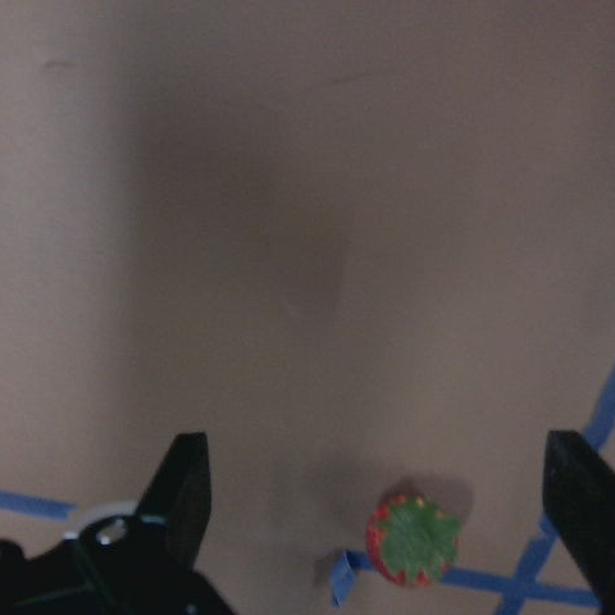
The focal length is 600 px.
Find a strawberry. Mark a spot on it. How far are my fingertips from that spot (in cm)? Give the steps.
Where the fingertips would meet: pixel (375, 450), depth ~ 15.9 cm
Strawberry: pixel (411, 537), depth ~ 20.0 cm
Forward = object depth - fingertip depth = 20.0 - 15.9 = 4.1 cm
Right of the fingertips ~ 1.5 cm
Down from the fingertips ~ 3.9 cm
Total distance = sqrt(forward**2 + right**2 + down**2) = sqrt(4.1**2 + 1.5**2 + 3.9**2) = 5.9 cm
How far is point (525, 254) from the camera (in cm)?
17.9
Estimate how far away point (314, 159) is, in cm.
17.1
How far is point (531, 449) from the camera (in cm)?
20.9
